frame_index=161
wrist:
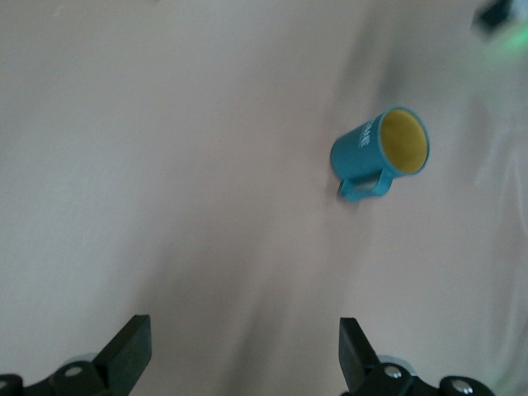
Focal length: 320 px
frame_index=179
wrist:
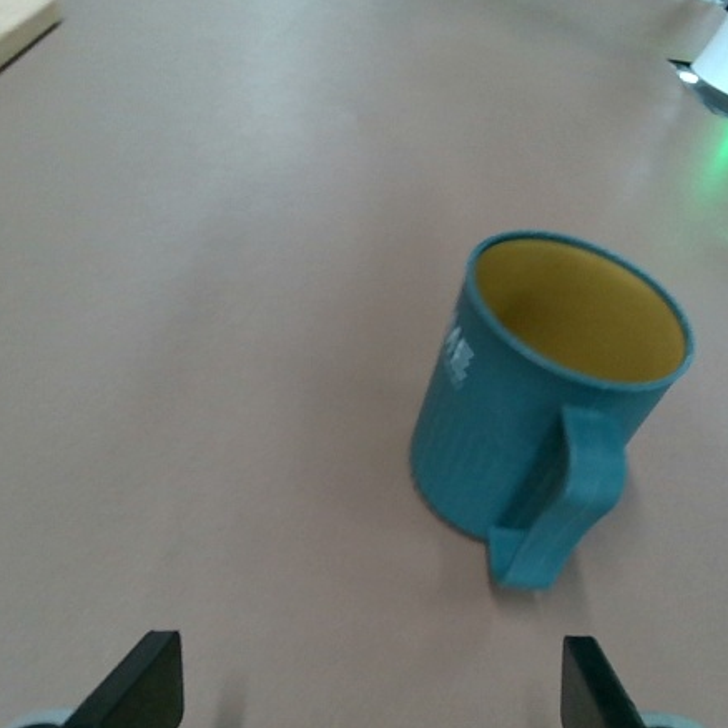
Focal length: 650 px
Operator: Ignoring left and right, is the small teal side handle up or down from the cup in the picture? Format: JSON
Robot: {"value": "down"}
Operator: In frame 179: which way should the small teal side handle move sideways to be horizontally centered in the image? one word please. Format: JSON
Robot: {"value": "left"}
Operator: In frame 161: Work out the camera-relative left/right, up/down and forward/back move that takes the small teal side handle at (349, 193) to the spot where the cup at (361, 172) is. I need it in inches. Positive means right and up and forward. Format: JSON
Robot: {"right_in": 0.4, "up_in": 0.9, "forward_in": -0.8}
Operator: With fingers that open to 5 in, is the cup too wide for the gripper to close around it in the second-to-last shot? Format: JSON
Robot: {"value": false}
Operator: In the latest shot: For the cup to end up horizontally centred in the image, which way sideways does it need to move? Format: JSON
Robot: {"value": "left"}
